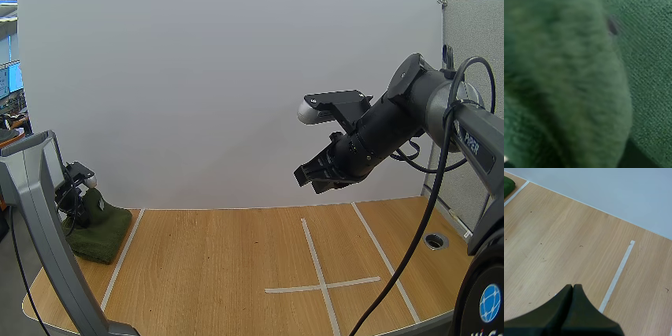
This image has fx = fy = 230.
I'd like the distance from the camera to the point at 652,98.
16.9 centimeters.
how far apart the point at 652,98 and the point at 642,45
4.1 centimeters.
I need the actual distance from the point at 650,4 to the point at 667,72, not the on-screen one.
5.3 centimeters.
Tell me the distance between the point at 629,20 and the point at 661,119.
7.9 centimeters.
